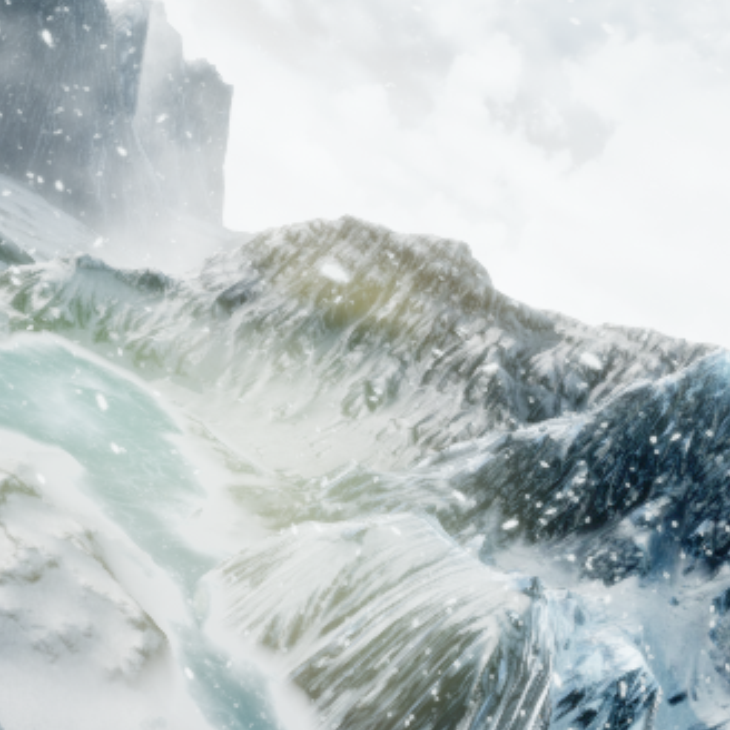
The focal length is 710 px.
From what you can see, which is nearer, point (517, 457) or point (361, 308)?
point (517, 457)

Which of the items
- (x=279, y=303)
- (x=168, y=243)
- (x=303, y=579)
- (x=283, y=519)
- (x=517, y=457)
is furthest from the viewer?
(x=168, y=243)

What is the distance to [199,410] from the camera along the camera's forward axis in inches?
459

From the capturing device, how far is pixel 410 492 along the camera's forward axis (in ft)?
31.8

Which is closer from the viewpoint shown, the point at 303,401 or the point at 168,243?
the point at 303,401

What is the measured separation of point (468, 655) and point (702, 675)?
13.2ft

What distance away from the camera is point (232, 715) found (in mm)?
5398

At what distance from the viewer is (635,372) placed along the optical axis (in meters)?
15.4

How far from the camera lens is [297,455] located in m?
11.7

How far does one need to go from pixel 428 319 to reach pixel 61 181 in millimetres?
22385

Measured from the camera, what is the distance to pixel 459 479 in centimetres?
1005

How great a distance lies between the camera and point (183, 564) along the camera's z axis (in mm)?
6928

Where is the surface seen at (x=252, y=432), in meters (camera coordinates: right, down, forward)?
(-1.90, 1.10, 11.78)

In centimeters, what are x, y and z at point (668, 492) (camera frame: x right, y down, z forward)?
(419, 175, 1062)

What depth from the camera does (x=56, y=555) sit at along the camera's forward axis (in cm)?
505

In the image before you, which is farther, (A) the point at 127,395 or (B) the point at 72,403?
(A) the point at 127,395

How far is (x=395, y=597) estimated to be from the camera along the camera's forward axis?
6.26 meters

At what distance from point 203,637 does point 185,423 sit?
522 cm

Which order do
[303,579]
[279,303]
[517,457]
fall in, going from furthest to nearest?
[279,303] > [517,457] > [303,579]

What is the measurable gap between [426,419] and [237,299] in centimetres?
440

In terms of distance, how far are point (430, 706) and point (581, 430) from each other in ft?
20.9

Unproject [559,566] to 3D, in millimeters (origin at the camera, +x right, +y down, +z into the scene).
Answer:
(2312, 2412, 9137)

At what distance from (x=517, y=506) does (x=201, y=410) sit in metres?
5.19
